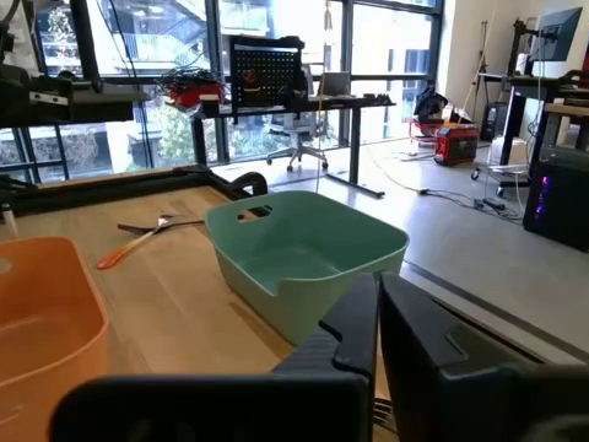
What's the offset between my fingertips and the orange bin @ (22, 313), per axis of my own frame? 12.1 inches left, 6.0 inches down, 8.6 inches forward
